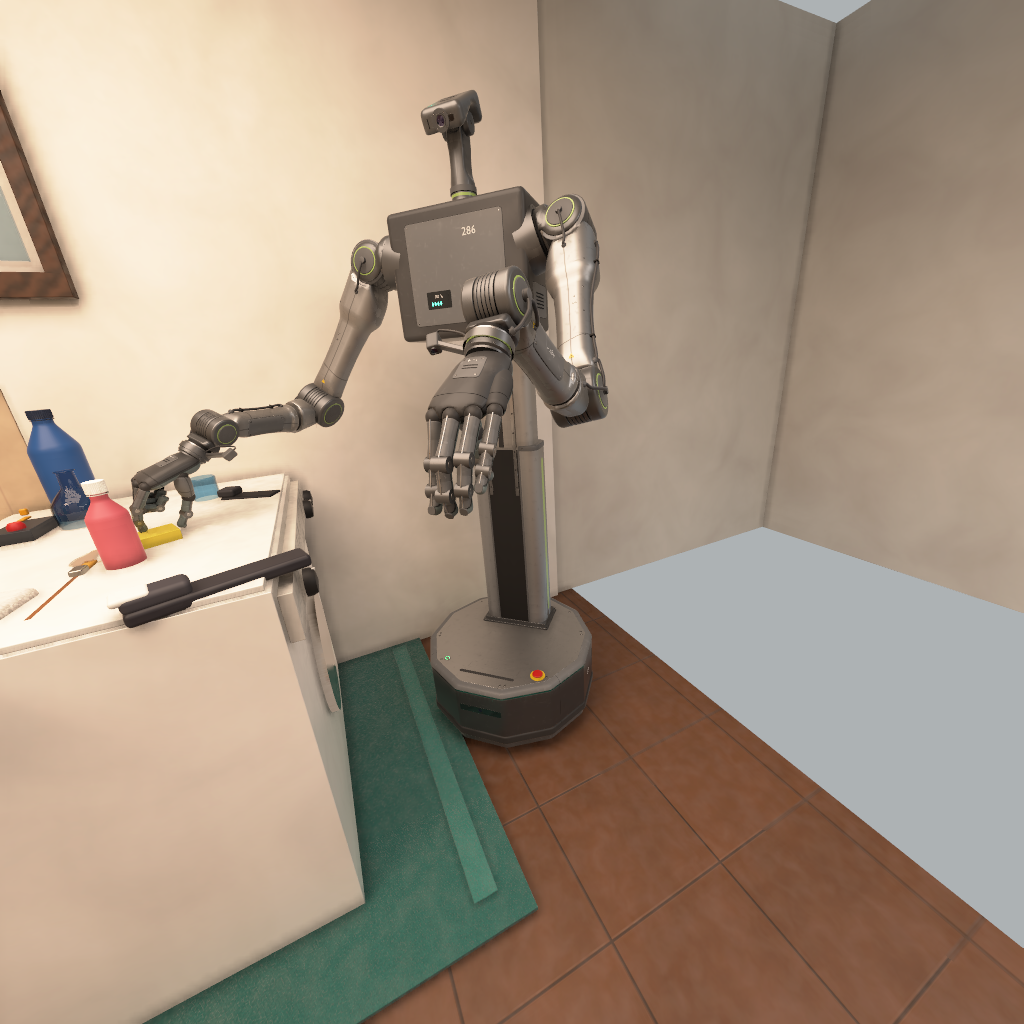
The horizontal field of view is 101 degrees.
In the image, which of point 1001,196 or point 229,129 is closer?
point 229,129

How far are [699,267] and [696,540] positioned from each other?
151.3 cm

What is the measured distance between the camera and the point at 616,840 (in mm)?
1097

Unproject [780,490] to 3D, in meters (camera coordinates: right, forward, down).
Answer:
(1.742, 2.720, -0.140)

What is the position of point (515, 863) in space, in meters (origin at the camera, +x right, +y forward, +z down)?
(0.009, 1.049, 0.880)

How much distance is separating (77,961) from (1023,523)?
10.549ft

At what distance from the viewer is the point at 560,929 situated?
934 mm

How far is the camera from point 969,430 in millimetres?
1876

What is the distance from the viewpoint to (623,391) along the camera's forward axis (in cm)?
207.6

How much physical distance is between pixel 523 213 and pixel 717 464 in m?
2.030

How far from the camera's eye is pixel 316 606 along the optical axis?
45.48 inches

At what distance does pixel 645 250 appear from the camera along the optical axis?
1.908 meters

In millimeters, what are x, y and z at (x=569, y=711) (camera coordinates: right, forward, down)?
(189, 1380, 657)

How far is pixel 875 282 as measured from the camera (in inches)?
81.40

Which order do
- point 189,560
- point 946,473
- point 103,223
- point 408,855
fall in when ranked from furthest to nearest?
point 946,473 → point 103,223 → point 408,855 → point 189,560

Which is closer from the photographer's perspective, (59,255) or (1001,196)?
(59,255)

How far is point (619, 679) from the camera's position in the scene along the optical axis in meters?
1.635

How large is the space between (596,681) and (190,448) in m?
1.495

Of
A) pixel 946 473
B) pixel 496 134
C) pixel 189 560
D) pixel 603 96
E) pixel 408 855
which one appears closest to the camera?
pixel 189 560

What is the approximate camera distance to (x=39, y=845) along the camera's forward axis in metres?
0.663

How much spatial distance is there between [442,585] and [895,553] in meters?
2.375

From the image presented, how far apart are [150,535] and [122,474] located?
25.00 inches

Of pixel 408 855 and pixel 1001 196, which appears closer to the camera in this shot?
pixel 408 855
